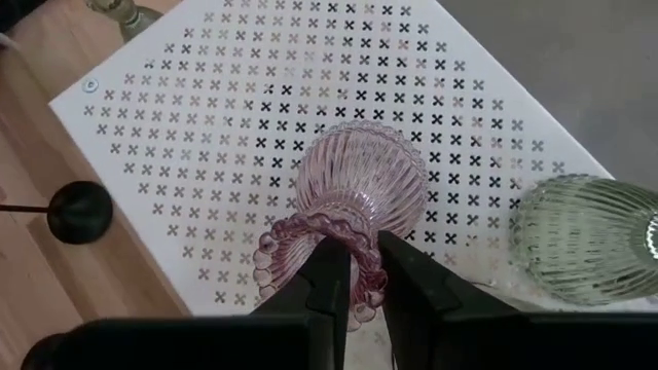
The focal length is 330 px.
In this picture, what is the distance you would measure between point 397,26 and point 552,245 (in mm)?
150

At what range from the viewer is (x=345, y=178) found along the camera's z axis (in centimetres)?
13.1

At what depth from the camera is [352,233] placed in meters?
0.10

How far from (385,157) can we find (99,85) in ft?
0.64

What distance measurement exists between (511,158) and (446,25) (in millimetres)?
89

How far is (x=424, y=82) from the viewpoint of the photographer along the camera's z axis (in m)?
0.20

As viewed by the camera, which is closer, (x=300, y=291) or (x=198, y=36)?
(x=300, y=291)

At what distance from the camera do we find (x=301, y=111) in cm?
20.2

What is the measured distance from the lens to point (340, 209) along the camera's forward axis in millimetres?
111

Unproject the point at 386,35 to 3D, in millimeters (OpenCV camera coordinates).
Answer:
(31, -92, 204)

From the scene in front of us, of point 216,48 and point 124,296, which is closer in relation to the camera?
point 216,48

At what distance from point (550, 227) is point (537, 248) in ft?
0.04

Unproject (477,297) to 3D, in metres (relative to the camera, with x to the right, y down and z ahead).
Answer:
(0.027, 0.021, 0.063)

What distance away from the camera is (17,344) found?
1.136 feet

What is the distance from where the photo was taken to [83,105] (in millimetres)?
212

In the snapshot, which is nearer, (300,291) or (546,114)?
(300,291)

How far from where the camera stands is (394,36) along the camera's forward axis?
0.667 feet

